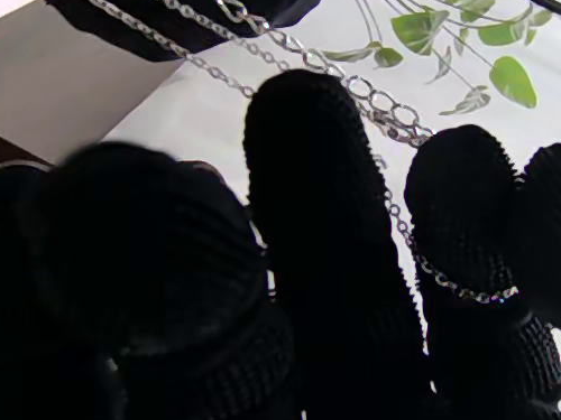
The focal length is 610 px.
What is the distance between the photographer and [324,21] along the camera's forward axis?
0.863 metres

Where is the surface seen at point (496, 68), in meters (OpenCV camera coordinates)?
(0.323, -0.211, 0.878)

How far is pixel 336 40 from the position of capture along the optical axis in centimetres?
84.7

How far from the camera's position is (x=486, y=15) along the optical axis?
0.945m

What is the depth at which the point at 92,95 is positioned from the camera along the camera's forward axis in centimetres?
59.7

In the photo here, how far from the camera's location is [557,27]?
96.4 cm

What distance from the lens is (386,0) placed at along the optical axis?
91.3 centimetres

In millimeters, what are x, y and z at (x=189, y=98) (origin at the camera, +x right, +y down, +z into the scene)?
(-102, -131, 730)

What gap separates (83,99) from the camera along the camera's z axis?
1.909ft

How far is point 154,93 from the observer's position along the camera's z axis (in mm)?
722

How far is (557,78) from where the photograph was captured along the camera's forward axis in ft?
2.912

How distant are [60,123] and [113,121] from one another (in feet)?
0.331

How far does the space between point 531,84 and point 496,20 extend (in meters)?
0.141

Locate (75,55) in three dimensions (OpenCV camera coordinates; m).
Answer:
(-0.167, -0.129, 0.534)

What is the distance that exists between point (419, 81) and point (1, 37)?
54.8cm
